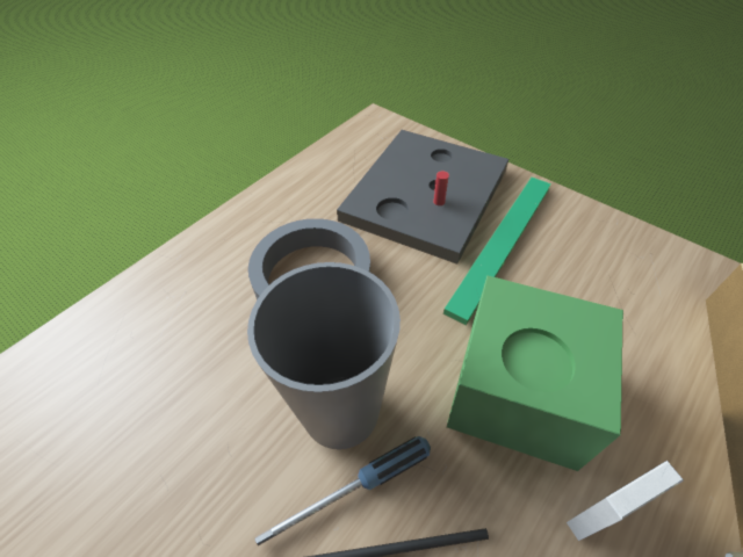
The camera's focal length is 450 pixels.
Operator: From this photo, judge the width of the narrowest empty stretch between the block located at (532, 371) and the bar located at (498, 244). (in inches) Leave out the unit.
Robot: 0.2
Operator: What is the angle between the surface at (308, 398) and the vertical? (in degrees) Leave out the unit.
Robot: 6
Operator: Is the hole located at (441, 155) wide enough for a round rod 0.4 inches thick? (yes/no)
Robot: yes
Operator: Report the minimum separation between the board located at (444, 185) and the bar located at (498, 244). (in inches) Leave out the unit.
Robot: 0.5
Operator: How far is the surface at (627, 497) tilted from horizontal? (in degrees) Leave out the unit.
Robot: 0
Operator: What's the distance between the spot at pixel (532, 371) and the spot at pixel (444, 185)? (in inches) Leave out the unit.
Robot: 7.6
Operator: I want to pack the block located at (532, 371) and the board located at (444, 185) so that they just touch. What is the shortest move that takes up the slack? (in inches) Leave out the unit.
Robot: 2.6
